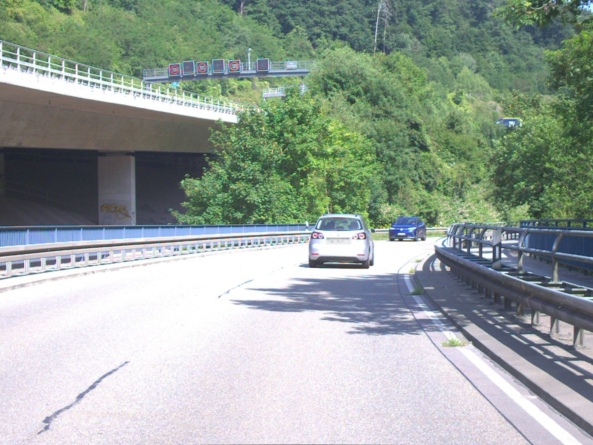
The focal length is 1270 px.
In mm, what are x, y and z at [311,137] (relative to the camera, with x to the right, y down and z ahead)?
(935, -5118, 76448)

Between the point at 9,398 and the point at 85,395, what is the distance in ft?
2.00

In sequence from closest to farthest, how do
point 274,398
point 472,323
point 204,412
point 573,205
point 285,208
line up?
point 204,412 → point 274,398 → point 472,323 → point 573,205 → point 285,208

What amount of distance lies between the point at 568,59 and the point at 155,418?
24.1m

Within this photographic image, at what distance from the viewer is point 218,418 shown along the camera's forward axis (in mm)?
9435

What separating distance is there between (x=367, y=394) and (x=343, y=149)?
219 ft

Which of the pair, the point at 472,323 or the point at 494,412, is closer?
the point at 494,412

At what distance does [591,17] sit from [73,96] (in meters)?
52.8

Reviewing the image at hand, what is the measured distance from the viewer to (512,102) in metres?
55.8

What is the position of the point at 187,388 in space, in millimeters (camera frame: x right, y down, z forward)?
(-935, 1419, 10926)

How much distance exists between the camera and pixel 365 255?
35001mm

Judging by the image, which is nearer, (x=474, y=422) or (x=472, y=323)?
(x=474, y=422)

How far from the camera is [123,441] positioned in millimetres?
8379

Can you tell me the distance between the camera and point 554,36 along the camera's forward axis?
12983mm

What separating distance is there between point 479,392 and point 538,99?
46218 millimetres

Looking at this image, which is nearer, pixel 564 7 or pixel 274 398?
pixel 274 398

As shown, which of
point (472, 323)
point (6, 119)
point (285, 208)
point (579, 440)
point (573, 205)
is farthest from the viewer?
point (285, 208)

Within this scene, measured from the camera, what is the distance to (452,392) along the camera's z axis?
436 inches

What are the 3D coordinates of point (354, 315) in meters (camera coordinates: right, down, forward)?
(0.89, 1.41, 19.54)

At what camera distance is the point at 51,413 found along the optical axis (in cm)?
943

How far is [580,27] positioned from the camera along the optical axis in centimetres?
1310

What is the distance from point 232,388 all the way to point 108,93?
57.8m

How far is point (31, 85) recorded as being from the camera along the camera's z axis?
54.5 meters
